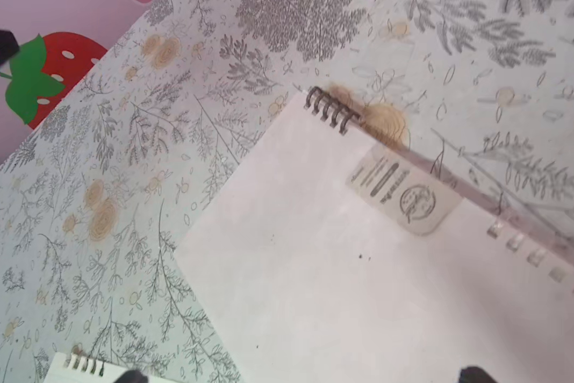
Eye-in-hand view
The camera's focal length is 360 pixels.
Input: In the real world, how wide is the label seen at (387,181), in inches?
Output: Maybe 1.3 inches.
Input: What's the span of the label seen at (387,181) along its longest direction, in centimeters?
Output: It's 6.0 centimeters long.
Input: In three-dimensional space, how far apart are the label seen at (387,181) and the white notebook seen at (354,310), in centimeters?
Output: I'd say 7.3 centimeters.
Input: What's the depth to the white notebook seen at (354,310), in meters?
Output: The depth is 0.199 meters.
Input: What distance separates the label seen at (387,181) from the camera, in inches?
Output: Close to 8.6 inches.
